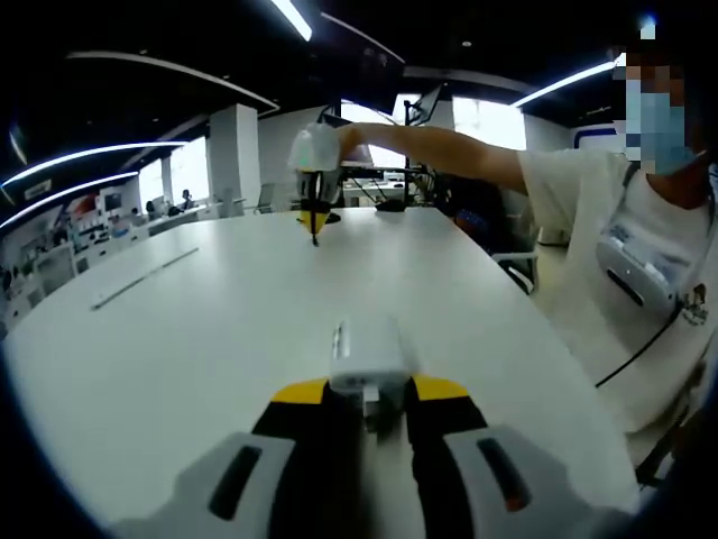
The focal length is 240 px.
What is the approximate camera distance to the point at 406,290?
0.230m

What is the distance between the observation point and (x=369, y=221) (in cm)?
55.8

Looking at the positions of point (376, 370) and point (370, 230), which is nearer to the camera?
point (376, 370)

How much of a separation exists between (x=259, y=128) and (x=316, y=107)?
138.8 cm

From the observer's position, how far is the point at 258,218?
0.754 m

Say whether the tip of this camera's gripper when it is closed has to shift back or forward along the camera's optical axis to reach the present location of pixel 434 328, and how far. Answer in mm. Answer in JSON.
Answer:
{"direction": "forward", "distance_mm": 45}

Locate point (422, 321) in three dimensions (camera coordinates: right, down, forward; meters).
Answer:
(0.046, 0.042, 0.179)

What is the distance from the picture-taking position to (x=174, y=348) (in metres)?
0.142

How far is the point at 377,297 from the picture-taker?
0.221 metres

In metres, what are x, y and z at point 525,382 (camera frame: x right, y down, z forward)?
(0.098, 0.069, 0.106)

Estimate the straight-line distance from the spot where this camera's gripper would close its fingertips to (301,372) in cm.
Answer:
4.0

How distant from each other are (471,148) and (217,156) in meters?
4.617

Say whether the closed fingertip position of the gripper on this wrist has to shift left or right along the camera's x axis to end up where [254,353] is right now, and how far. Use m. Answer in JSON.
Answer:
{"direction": "left", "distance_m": 0.076}

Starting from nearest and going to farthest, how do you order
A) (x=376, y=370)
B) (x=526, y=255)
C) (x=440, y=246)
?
(x=376, y=370) < (x=440, y=246) < (x=526, y=255)

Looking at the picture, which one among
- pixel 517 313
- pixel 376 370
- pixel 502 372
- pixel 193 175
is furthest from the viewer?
pixel 193 175

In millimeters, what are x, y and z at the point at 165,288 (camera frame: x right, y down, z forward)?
(-285, 29, 250)

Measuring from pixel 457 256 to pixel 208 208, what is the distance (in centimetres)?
316.7

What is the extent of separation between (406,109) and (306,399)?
1.878 meters

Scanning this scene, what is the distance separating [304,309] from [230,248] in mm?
306

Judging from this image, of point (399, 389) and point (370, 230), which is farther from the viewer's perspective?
point (370, 230)

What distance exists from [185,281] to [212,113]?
4897mm

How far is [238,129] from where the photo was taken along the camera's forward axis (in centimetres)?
324.4

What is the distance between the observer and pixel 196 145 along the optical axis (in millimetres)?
4200

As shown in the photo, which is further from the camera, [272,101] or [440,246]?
[272,101]

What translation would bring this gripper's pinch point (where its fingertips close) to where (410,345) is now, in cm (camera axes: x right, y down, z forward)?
(3.5, 0.3, 3.0)

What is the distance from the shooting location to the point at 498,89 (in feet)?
9.469

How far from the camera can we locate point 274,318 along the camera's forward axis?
0.191 meters
